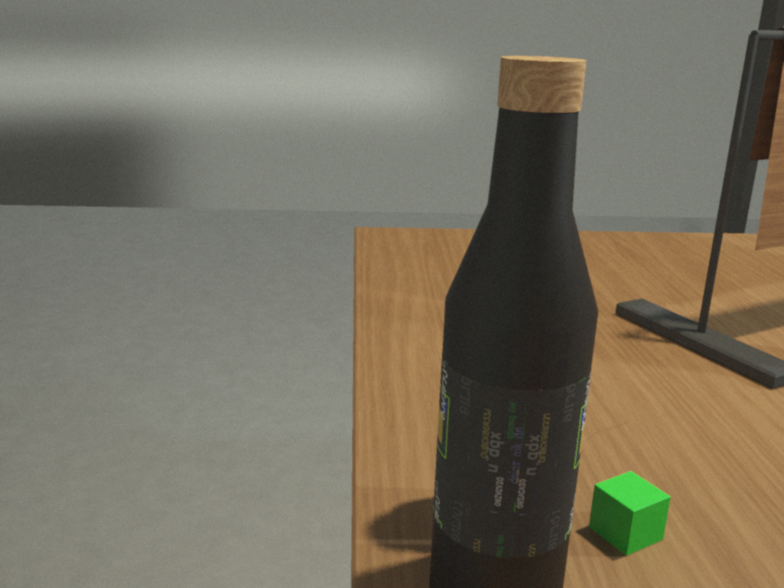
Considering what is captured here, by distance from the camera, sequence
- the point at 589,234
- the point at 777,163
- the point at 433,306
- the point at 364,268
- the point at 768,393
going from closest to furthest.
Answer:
the point at 768,393
the point at 777,163
the point at 433,306
the point at 364,268
the point at 589,234

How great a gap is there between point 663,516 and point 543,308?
167 millimetres

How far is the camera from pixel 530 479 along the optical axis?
303 mm

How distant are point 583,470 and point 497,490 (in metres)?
0.16

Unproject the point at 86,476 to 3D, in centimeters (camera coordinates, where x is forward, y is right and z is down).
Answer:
(204.2, -79.6, 47.6)

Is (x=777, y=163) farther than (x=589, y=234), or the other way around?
(x=589, y=234)

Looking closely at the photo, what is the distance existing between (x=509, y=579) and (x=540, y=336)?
0.11m

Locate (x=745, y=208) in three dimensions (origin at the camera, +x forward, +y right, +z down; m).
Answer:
(2.667, 1.204, -0.291)

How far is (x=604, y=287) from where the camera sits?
75.7 cm

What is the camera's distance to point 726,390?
1.814ft

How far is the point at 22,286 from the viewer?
132.85 inches

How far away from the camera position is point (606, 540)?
39.1 cm

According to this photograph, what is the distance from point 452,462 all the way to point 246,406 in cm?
217.7

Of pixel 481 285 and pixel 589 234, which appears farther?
pixel 589 234

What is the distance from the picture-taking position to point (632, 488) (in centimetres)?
38.9

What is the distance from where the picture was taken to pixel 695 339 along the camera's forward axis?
612 mm

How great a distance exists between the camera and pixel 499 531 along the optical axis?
31.1 cm

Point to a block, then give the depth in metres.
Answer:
(628, 512), 0.374 metres
